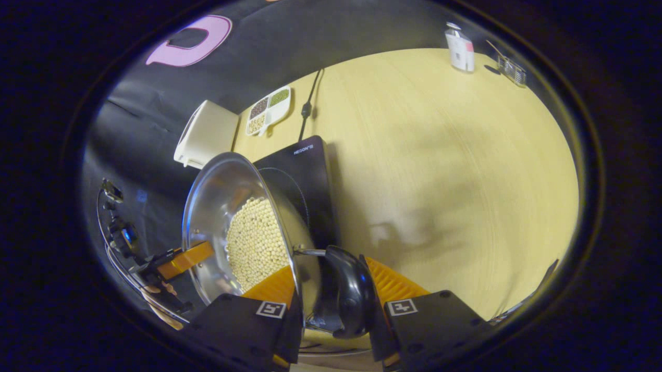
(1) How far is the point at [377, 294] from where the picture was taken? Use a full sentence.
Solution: The estimated depth of the point at [377, 294] from the camera is 3.0 inches.
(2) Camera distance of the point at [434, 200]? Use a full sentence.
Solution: The estimated depth of the point at [434, 200] from the camera is 5.8 inches.
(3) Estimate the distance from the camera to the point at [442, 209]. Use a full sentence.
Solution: Along the camera's viewing axis, the point at [442, 209] is 5.5 inches out.
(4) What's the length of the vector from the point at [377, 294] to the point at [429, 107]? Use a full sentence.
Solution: The Euclidean distance from the point at [377, 294] to the point at [429, 107] measures 8.7 inches.
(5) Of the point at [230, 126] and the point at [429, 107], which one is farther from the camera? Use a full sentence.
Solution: When the point at [429, 107] and the point at [230, 126] are compared by camera distance, the farther is the point at [230, 126].
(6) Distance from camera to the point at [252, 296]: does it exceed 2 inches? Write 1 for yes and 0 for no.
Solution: 1
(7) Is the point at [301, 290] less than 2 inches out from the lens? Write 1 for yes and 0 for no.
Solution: 0
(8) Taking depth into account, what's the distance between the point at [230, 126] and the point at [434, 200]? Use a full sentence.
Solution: A string stretched from the point at [230, 126] to the point at [434, 200] would measure 18.7 inches.
